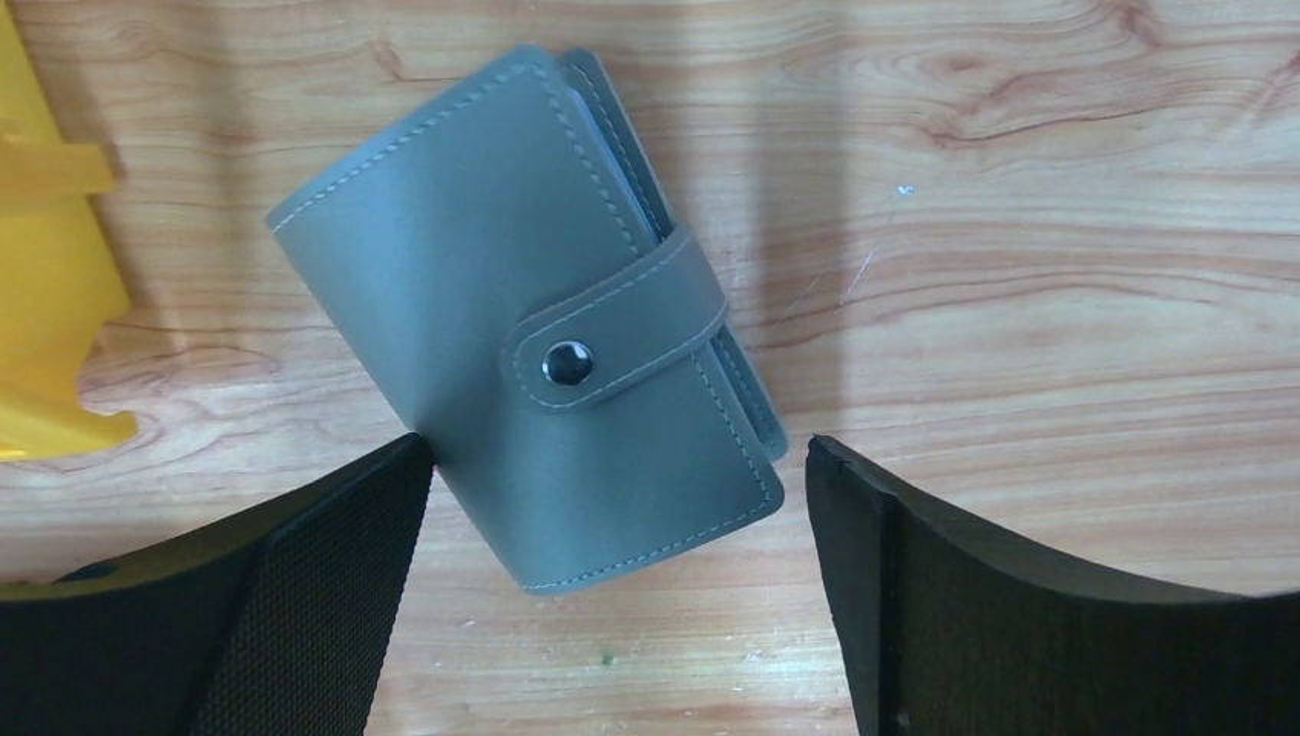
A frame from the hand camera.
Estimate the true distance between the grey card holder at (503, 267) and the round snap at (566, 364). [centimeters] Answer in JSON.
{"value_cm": 2.2}
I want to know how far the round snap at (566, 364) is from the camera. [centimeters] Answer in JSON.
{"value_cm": 12.7}
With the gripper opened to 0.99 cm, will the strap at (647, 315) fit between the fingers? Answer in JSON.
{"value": false}
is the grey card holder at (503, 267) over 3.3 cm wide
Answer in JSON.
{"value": true}
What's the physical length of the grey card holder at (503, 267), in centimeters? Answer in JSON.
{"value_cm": 10.2}
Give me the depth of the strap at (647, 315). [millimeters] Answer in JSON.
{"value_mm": 124}
